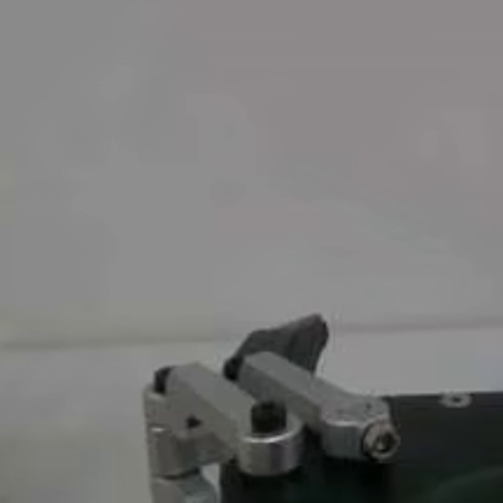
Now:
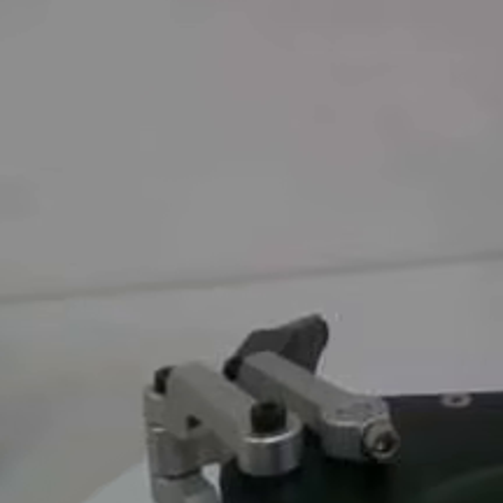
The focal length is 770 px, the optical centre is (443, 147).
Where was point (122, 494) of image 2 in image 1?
out of view
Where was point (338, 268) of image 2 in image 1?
[373, 327]
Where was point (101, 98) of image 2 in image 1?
[146, 150]
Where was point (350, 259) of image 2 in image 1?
[385, 318]
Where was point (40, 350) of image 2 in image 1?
[77, 403]
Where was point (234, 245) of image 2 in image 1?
[270, 300]
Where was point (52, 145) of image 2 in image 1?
[95, 194]
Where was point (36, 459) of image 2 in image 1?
out of view
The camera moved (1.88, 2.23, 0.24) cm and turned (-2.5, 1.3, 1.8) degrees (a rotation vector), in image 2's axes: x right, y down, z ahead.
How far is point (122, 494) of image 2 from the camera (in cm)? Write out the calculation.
In image 1: out of view, so can't triangulate
Estimated depth ≈ 32.0 cm
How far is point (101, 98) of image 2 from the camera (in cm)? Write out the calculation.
In image 1: (146, 150)
Lens distortion: small
With the camera's turn undone = (146, 150) rotated by (2.5, -1.3, -1.8) degrees = (125, 126)
Parallax in y = 126 − 98 = 28 px
Pixels from centre = 126 − 147 = -21 px
Depth = (focal length × move down − pixels from centre × move ahead) ÷ parallax = (770 × 2.23 − (-21) × 0.24) ÷ 28 = (1717.1 − (-5.04)) ÷ 28 = 1722.14 ÷ 28 = 61.5 cm
